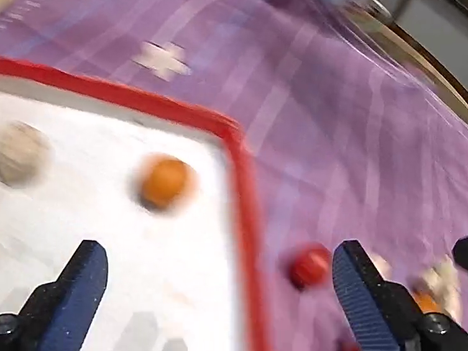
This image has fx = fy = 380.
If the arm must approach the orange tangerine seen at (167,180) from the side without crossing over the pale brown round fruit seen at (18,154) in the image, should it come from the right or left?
right
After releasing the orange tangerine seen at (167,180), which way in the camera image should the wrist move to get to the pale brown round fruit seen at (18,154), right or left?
left
